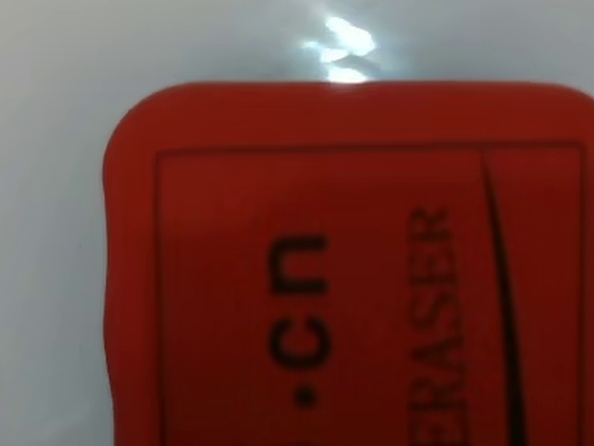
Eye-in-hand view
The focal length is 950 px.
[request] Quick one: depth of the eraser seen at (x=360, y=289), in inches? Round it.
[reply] 3
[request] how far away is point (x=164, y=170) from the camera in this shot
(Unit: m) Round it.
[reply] 0.09
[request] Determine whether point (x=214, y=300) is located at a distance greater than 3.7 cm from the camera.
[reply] yes
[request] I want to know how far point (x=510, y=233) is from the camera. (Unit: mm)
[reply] 87
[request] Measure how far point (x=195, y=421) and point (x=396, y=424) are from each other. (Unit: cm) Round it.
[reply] 2
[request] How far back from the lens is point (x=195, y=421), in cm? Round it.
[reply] 9
